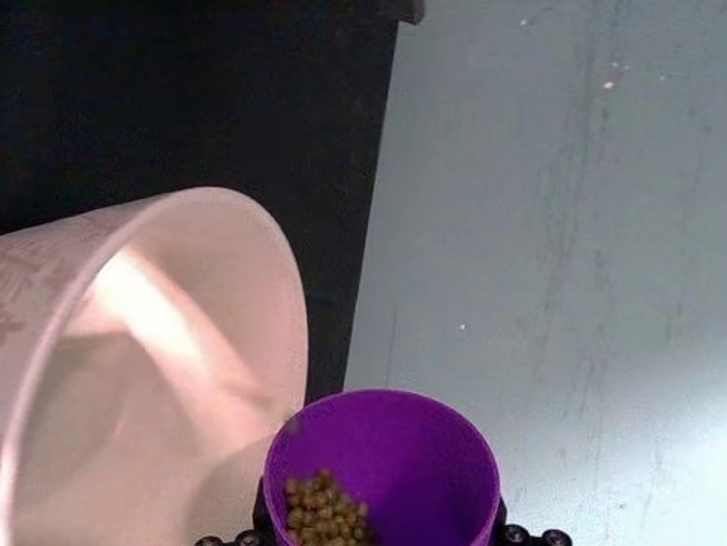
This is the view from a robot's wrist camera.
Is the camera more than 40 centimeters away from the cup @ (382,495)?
No.
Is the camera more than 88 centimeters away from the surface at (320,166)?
No.
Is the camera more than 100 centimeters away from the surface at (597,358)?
No.
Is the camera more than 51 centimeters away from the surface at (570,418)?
Yes.
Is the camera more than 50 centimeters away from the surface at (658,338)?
Yes.
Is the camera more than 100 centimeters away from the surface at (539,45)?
No.
